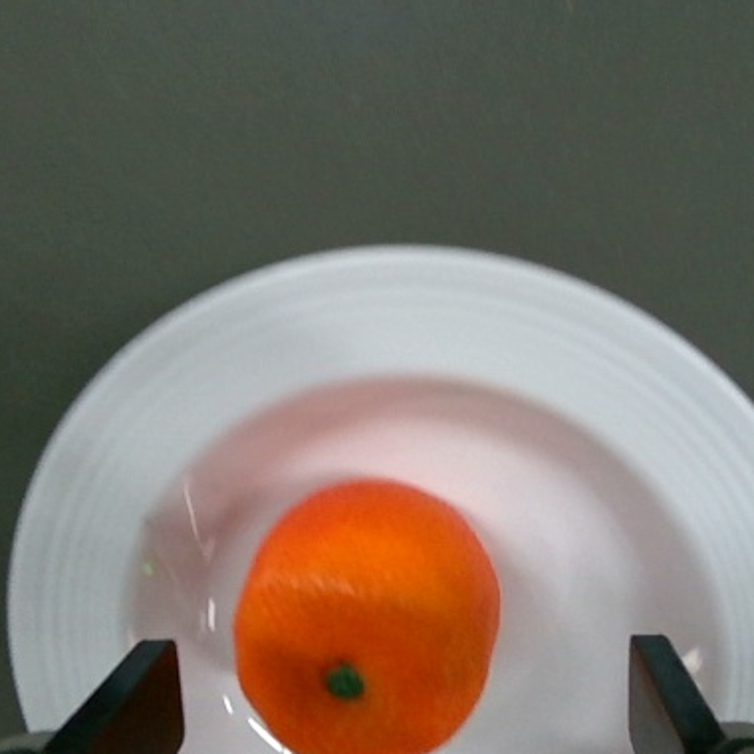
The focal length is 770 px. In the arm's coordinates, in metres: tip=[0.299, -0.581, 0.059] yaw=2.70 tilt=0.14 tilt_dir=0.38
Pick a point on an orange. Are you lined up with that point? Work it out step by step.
Orange: pixel (368, 602)
Going straight down, the gripper lands at: (412, 672)
Offset right in the picture ≈ -0.010 m
Offset up in the picture ≈ 0.015 m
Picture right, in the arm's axes = (cos(yaw), sin(yaw)) = (cos(2.70), sin(2.70)) = (-0.904, 0.427)
Picture up, in the arm's axes = (-sin(yaw), cos(yaw)) = (-0.427, -0.904)
Move = offset right × picture right + offset up × picture up = -0.010 × (-0.904, 0.427) + 0.015 × (-0.427, -0.904) = (0.003, -0.018) m
Target = tip + move = (0.299, -0.581) + (0.003, -0.018) = (0.302, -0.599) m
Length of the move = √(0.003² + (-0.018)²) = 0.018 m
Lined up (within 0.02 m)? 0.018 < 0.02, so yes
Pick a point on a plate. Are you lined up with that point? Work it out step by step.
Plate: pixel (633, 497)
Going straight down, the gripper lands at: (412, 672)
Offset right in the picture ≈ 0.053 m
Offset up in the picture ≈ 0.028 m
Picture right, in the arm's axes = (cos(yaw), sin(yaw)) = (cos(2.70), sin(2.70)) = (-0.904, 0.427)
Picture up, in the arm's axes = (-sin(yaw), cos(yaw)) = (-0.427, -0.904)
Move = offset right × picture right + offset up × picture up = 0.053 × (-0.904, 0.427) + 0.028 × (-0.427, -0.904) = (-0.060, -0.003) m
Target = tip + move = (0.299, -0.581) + (-0.060, -0.003) = (0.239, -0.584) m
Length of the move = √((-0.060)² + (-0.003)²) = 0.060 m
Lined up (within 0.02 m)? 0.060 ≥ 0.02, so no
